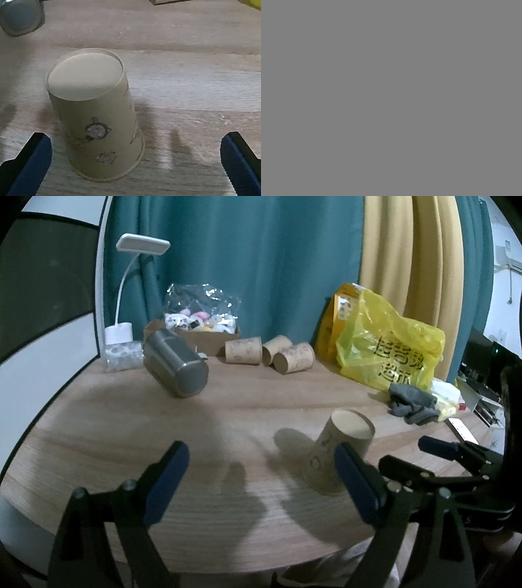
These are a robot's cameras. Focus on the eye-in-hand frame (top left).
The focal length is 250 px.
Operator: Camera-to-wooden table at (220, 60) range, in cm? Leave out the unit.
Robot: 29.0
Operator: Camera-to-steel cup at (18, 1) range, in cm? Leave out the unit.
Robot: 33.2
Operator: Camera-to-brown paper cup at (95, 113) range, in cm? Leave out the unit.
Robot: 14.7
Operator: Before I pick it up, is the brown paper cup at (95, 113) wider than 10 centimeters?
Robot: no
